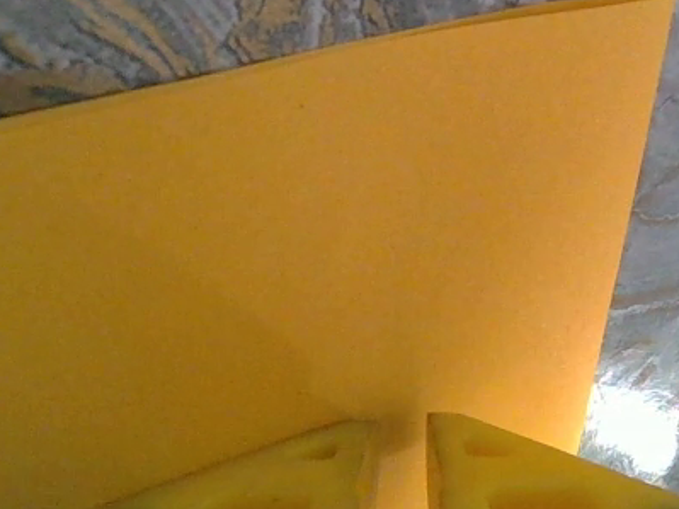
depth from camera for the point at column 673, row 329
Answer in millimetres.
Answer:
It's about 145 mm away.
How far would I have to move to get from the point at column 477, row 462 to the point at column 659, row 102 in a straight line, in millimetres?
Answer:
roughly 64 mm
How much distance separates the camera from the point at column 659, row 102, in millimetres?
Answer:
Depth: 101 mm.
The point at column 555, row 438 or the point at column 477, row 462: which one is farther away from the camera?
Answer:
The point at column 555, row 438 lies farther out.
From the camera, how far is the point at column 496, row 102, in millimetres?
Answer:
76 mm from the camera.
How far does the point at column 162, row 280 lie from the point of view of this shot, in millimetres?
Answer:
Looks like 62 mm.
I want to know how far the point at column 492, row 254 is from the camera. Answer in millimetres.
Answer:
Somewhere near 88 mm.
